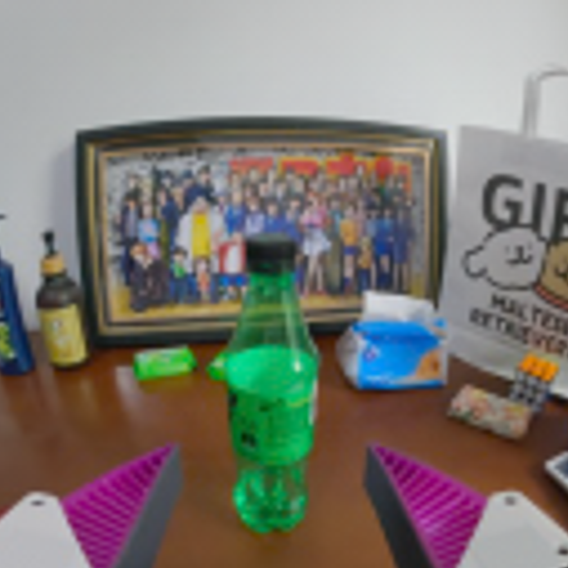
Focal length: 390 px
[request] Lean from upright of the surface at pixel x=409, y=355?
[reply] ~22°.
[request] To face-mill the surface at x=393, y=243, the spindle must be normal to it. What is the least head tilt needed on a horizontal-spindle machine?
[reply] ~10°.
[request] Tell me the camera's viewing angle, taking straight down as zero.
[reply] ~71°.
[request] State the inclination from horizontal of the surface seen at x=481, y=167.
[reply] ~88°.
